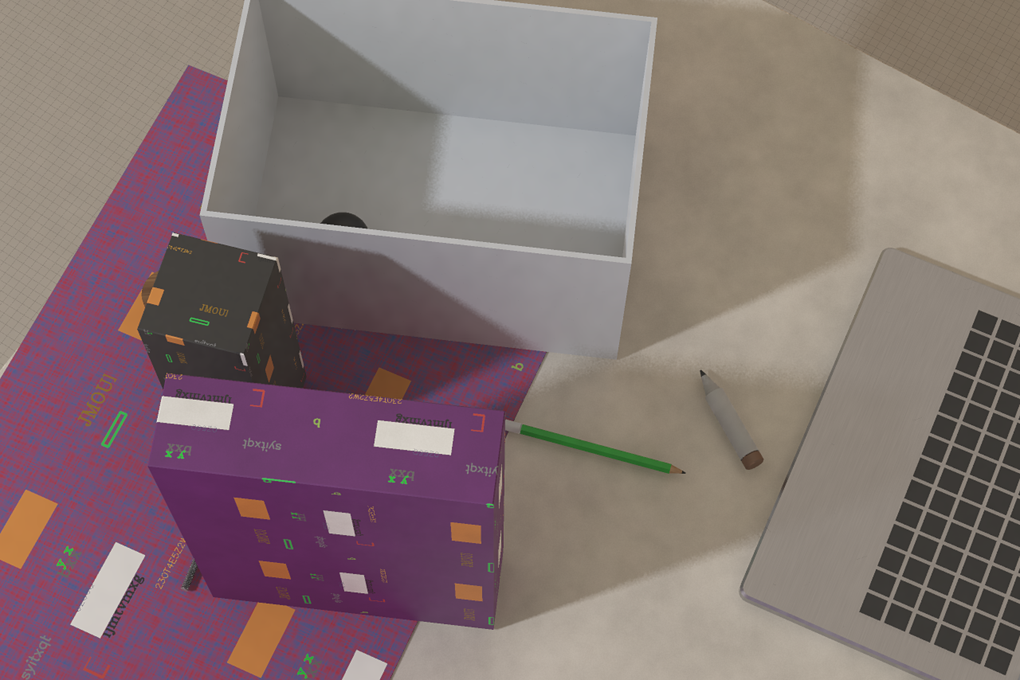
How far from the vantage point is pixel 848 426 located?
1.427 m

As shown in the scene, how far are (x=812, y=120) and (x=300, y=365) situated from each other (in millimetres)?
467

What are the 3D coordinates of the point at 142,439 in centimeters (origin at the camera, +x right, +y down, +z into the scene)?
(-27.7, 7.5, 142.9)

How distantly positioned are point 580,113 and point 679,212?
0.365 ft

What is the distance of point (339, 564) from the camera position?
4.147ft

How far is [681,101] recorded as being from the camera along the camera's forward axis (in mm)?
1551

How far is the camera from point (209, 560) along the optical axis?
1290 mm

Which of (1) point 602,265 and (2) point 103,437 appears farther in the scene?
(2) point 103,437

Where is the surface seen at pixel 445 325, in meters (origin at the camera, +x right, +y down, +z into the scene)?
(-0.049, -0.011, 1.437)

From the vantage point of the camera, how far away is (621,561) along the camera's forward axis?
1.396 metres

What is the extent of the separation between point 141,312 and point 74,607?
23.7 centimetres

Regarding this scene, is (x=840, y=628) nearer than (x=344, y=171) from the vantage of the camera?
Yes

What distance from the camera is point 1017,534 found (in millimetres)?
1393

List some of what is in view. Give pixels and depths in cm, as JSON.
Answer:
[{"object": "pencil", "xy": [591, 447], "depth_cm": 142.1}]

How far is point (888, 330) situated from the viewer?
145.9 cm

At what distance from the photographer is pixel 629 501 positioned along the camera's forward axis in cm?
141.5

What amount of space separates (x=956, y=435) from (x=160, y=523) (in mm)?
597

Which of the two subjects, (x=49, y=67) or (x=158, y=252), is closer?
(x=158, y=252)
